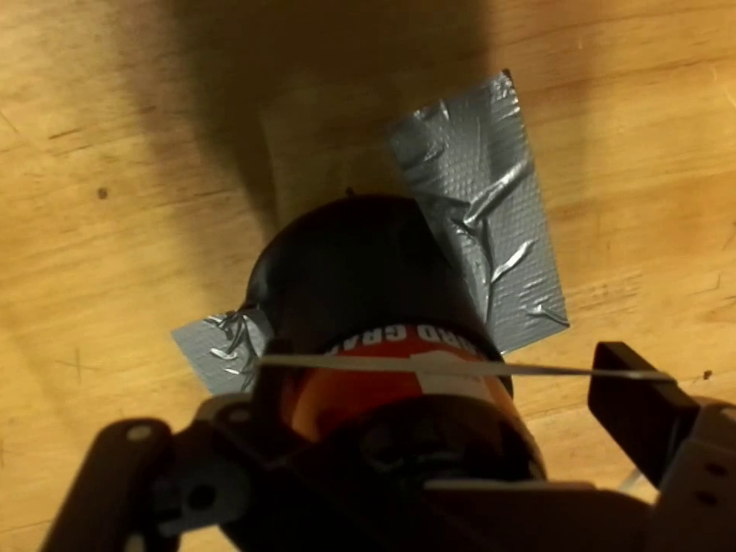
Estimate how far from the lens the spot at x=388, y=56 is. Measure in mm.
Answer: Estimated at 197 millimeters.
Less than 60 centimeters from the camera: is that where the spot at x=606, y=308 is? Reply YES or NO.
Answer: YES
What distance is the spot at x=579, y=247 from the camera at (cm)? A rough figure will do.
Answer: The depth is 25 centimeters.
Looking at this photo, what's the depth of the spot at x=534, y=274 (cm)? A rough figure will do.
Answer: Roughly 25 centimeters from the viewpoint.
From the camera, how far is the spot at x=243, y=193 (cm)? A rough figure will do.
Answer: The camera is 21 centimeters from the spot at x=243, y=193.
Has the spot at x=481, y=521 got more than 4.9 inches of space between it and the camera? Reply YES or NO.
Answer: NO
